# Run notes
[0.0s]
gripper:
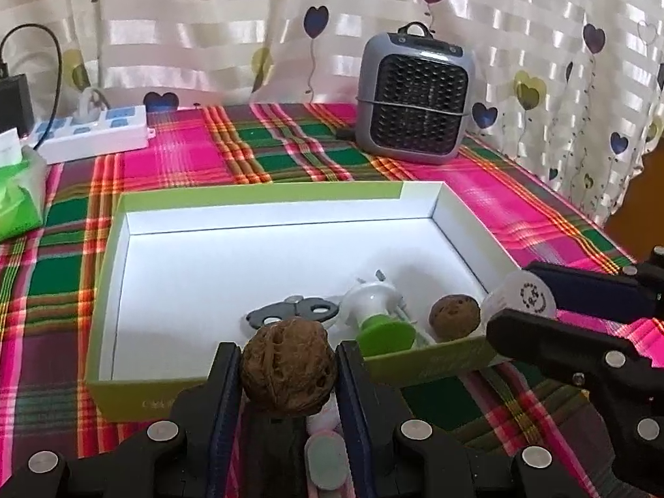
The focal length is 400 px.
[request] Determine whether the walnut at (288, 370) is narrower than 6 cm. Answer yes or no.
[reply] yes
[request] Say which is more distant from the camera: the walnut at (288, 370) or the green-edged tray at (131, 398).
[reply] the green-edged tray
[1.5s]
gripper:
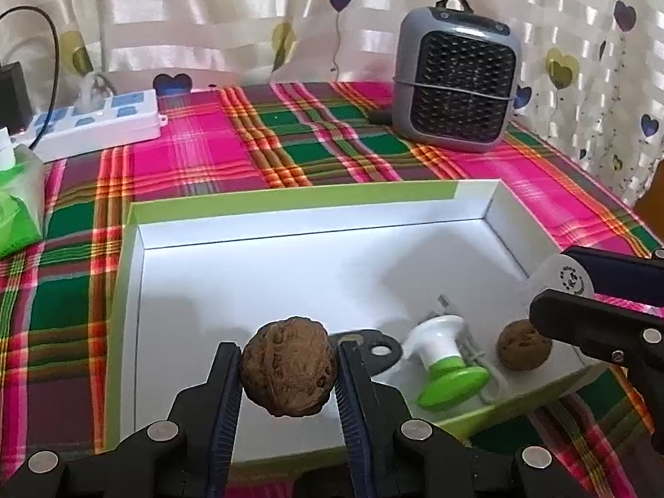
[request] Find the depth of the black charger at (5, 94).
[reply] around 28.4 cm
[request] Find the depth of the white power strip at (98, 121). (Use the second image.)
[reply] around 32.4 cm
